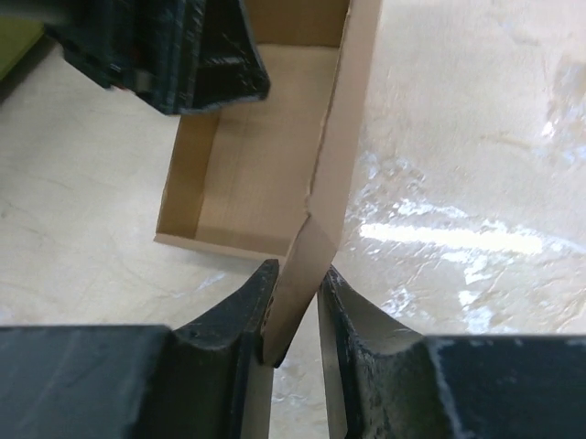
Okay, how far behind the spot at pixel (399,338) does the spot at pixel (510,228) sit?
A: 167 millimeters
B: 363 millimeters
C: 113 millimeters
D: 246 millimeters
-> A
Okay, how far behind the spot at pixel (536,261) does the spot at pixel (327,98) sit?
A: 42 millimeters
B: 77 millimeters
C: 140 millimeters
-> A
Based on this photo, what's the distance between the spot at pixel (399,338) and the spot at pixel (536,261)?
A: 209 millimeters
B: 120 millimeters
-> A
